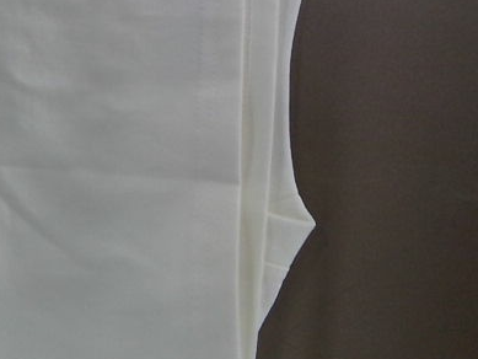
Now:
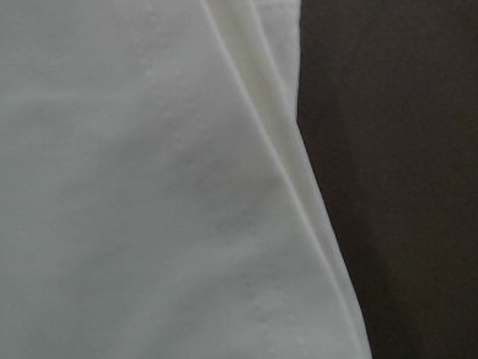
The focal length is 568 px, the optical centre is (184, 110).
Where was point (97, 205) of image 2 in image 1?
[134, 331]
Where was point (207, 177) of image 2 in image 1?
[197, 343]
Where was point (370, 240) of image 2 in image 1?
out of view
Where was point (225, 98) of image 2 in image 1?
[226, 306]
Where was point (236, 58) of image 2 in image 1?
[241, 287]
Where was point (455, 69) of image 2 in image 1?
[352, 346]
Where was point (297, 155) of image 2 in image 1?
[249, 354]
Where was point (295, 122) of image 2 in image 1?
[256, 335]
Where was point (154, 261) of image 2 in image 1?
out of view
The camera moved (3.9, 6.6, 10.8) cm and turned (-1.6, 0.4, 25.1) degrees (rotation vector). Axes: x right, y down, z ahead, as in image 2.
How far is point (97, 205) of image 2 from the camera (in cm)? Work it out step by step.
Same point in image 1: (134, 331)
Lens distortion: small
Without the rotation = (134, 331) rotated by (1.6, -0.4, -25.1) degrees = (225, 315)
Parallax in x = 225 - 97 = 128 px
Pixels from centre = 225 - 184 = 41 px
Depth = (focal length × move right - pixels from centre × move ahead) / parallax = (568 × 3.9 - 41 × 10.8) / 128 = (2215.2 - 442.8) / 128 = 1772.4 / 128 = 13.8 cm
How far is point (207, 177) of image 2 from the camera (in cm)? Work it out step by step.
Same point in image 1: (197, 343)
Lens distortion: small
Without the rotation = (197, 343) rotated by (1.6, -0.4, -25.1) degrees = (286, 299)
Parallax in y = 299 - 177 = 122 px
Pixels from centre = 299 - 110 = 189 px
Depth = (focal length × move down - pixels from centre × move ahead) / parallax = (568 × 6.6 - 189 × 10.8) / 122 = (3748.8 - 2041.2) / 122 = 1707.6 / 122 = 14.0 cm
